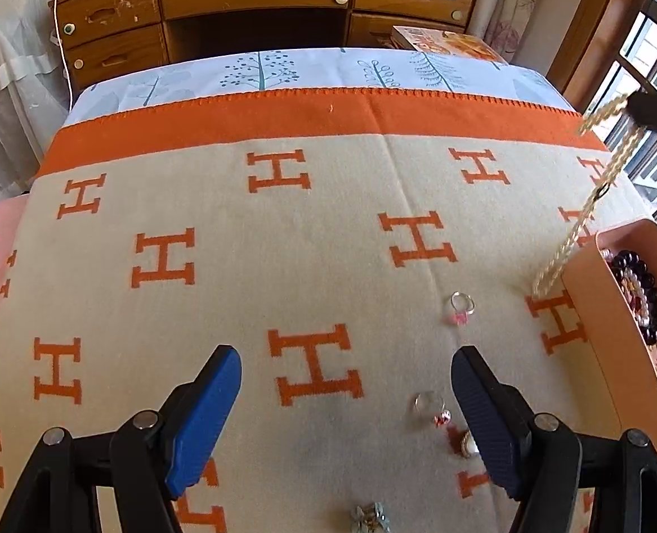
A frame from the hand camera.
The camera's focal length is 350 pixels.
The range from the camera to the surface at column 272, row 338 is 19.3 cm.
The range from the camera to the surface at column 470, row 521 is 14.3 cm.
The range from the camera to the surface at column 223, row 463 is 15.7 cm.
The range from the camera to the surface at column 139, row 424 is 7.1 cm.
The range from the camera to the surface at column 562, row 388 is 18.2 cm.
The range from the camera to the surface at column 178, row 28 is 71.9 cm.
